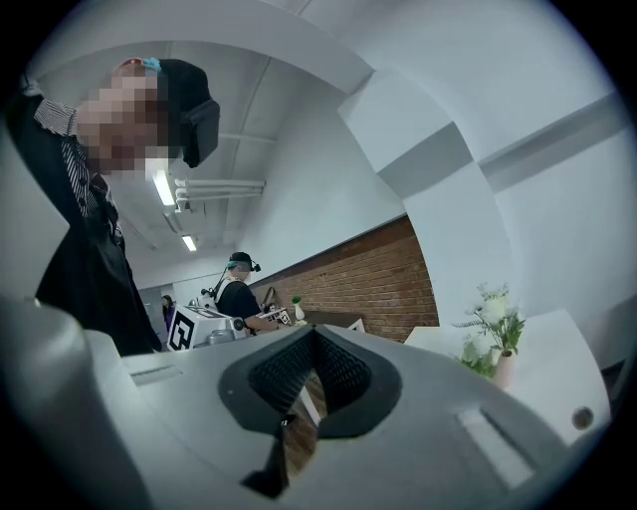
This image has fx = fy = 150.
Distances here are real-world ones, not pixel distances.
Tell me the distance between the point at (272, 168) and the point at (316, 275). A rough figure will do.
The vector from the point at (272, 168) to the point at (316, 275) has a length of 1.5m.
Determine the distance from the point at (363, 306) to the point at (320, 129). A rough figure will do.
The point at (363, 306) and the point at (320, 129) sit about 1.6m from each other.
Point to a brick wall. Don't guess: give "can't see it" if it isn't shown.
(368, 284)
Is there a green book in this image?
no
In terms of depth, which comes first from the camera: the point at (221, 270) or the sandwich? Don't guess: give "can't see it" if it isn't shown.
can't see it
